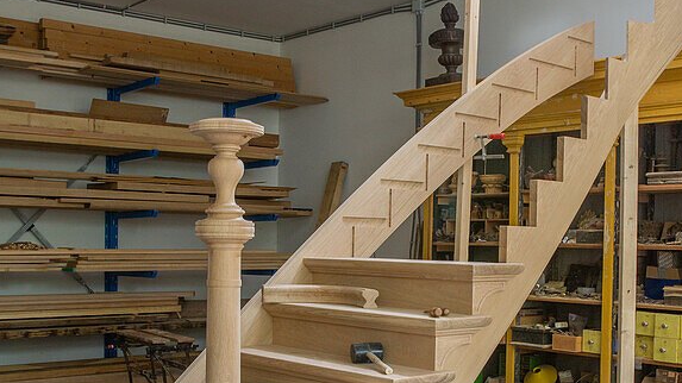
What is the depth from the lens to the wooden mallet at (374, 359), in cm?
321.3
